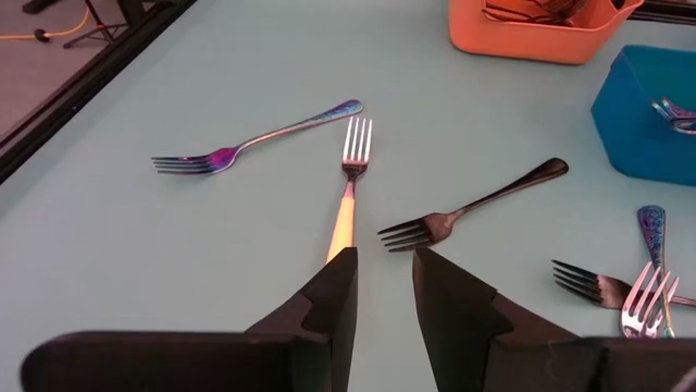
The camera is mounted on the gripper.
Along the approach direction, how far must the gripper still advance to reach the iridescent fork at (209, 163)? Approx. 8 inches.
Along the approach direction, how far must the gripper still advance to reach the orange handle? Approx. 6 inches.
Along the approach direction, how far must the gripper still advance to reach the tan-handled fork at (359, 135)? Approx. 10 inches.
Along the approach direction, how far must the gripper still advance to reach the dark utensil at (426, 230)? Approx. 6 inches.
